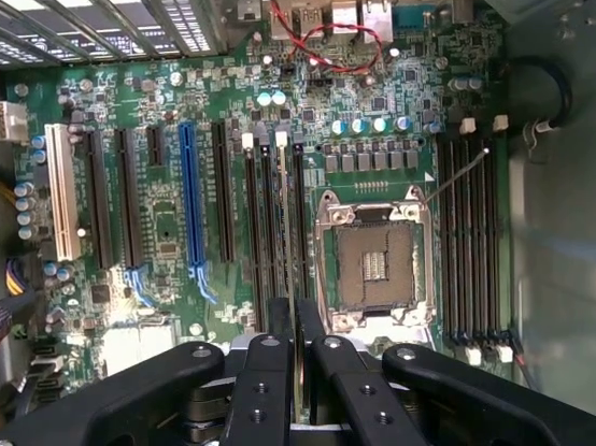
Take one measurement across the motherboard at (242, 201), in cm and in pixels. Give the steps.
Physical size: about 32.0 cm
Edges: (18, 213), (506, 188)
Size in the image = sqrt((506 - 18)^2 + (213 - 188)^2) = 489 px
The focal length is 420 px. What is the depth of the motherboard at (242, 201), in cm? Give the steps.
Distance = focal length * physical size / size in the image = 420 * 32.0 / 489 = 27.5 cm
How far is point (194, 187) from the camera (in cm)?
27.0
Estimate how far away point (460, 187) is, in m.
0.28
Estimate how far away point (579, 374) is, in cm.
22.6
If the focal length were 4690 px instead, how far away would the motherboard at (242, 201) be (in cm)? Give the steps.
Distance = focal length * physical size / size in the image = 4690 * 32.0 / 489 = 306.9 cm
